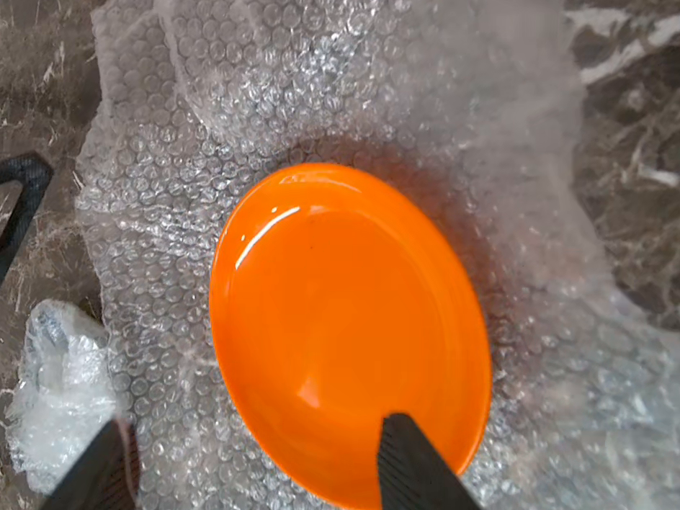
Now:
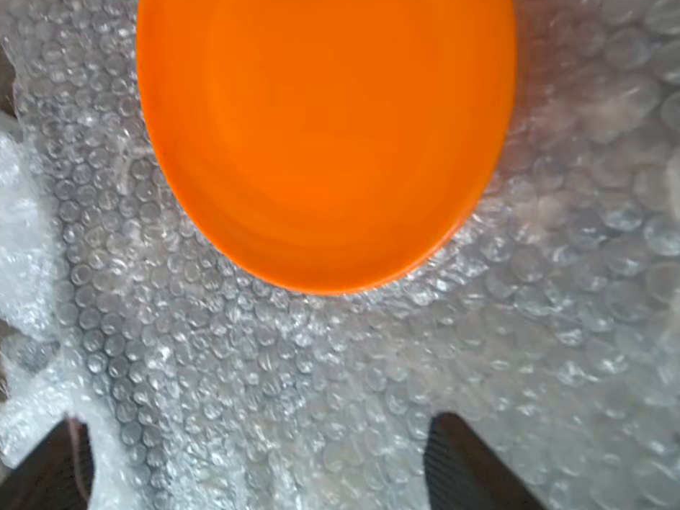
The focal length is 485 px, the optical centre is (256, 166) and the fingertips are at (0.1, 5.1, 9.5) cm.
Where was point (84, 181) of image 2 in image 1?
[156, 379]
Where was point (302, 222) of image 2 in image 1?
[334, 439]
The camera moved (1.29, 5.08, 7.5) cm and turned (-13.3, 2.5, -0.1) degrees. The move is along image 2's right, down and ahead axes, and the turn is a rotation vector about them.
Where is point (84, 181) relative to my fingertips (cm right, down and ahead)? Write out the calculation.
Same point in image 1: (156, 379)
Lens distortion: small, but non-square pixels can throw off triangulation
Depth ≈ 29.4 cm
Right of the camera = (x - centre x) * depth / focal length = (84 - 256) * 29.4 / 485 = -10.4 cm
Down from the camera = (y - centre y) * depth / focal length = (181 - 166) * 29.4 / 485 = 0.9 cm
From the fingertips = (right, down, depth) - fingertips = (-10.4, 0.9, 29.4) - (0.1, 5.1, 9.5) = (-10.5, -4.2, 19.9) cm
Is that point where the fingertips would close? no
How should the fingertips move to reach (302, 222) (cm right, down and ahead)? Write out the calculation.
Same point in image 1: (334, 439)
Lens distortion: small, but non-square pixels can throw off triangulation
Depth ≈ 19.2 cm
Right of the camera = (x - centre x) * depth / focal length = (302 - 256) * 19.2 / 485 = 1.8 cm
Down from the camera = (y - centre y) * depth / focal length = (222 - 166) * 19.2 / 485 = 2.2 cm
From the fingertips = (right, down, depth) - fingertips = (1.8, 2.2, 19.2) - (0.1, 5.1, 9.5) = (1.7, -2.9, 9.7) cm
Is that point where the fingertips would close? no
